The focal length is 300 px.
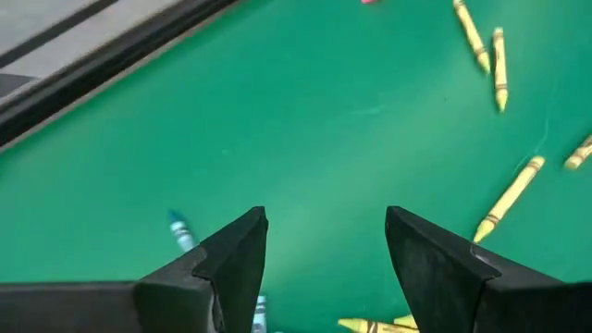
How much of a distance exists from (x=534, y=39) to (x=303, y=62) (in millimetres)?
240

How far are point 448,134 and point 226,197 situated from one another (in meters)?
0.198

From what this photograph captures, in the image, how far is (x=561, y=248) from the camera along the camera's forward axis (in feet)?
0.732

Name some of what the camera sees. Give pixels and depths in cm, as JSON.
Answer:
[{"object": "blue crayon", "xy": [180, 232], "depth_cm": 22.8}]

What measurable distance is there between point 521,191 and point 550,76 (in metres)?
0.136

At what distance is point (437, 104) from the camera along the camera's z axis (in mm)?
274

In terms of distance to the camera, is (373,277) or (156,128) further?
(156,128)

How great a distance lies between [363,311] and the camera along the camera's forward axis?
20.5cm

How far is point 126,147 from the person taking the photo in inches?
10.21

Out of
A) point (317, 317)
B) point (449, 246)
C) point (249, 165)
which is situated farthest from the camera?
point (249, 165)

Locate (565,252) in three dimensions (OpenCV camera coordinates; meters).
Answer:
(0.200, 0.062, 0.222)

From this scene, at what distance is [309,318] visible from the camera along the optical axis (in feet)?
0.667

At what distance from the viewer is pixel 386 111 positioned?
0.895ft

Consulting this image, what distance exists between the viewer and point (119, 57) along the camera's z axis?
0.915ft

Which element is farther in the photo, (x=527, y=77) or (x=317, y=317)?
(x=527, y=77)

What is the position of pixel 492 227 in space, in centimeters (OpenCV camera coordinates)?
(14.7, 4.4, 22.5)

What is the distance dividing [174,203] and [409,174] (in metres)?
0.194

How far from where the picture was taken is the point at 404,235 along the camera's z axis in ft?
0.296
